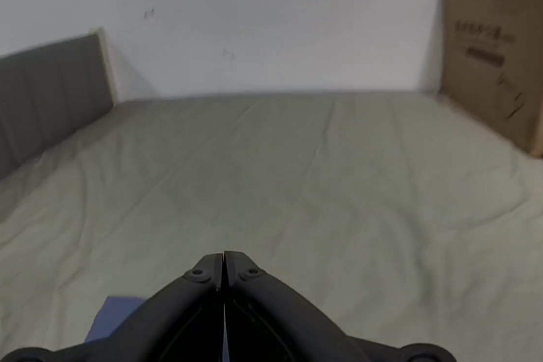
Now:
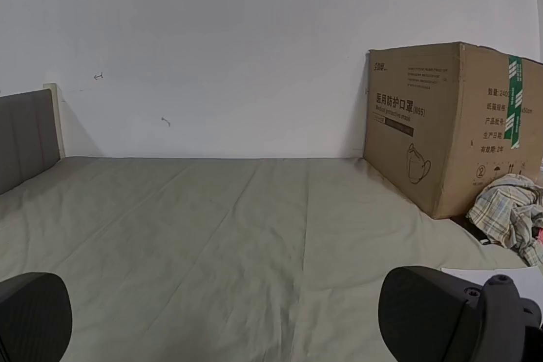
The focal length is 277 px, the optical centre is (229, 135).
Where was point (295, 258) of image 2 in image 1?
[408, 193]
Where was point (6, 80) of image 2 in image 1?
[47, 33]
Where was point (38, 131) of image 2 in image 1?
[88, 77]
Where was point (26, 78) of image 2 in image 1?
[69, 27]
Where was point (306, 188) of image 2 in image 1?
[395, 119]
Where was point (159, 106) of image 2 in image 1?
[221, 38]
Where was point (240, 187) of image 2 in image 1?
[323, 119]
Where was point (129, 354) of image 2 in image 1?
hidden
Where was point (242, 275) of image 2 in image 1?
[355, 215]
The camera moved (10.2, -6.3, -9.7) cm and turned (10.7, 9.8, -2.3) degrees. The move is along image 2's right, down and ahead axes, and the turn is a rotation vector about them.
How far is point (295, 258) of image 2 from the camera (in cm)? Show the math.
Same point in image 1: (408, 193)
Lens distortion: too large to triangulate
Estimated depth ≈ 55.2 cm
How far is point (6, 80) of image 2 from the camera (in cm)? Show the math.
Same point in image 1: (47, 33)
Lens distortion: too large to triangulate
Estimated depth ≈ 126.8 cm
